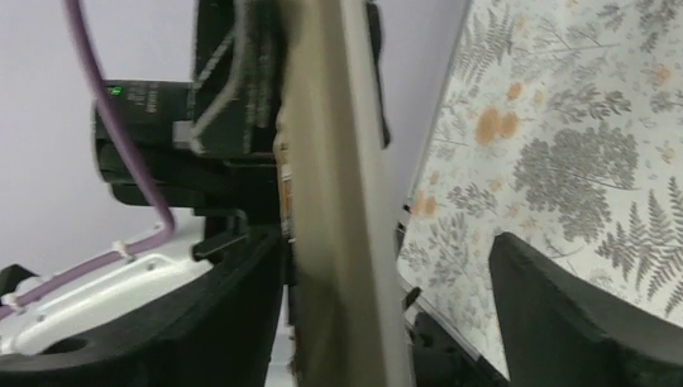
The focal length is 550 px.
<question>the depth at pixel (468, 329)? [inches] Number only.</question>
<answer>23.0</answer>
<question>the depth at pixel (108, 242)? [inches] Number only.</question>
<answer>29.5</answer>
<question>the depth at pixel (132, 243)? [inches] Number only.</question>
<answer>15.2</answer>
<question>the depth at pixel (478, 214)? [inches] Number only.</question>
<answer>23.8</answer>
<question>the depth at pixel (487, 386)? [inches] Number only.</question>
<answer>20.8</answer>
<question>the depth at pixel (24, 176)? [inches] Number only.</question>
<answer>27.7</answer>
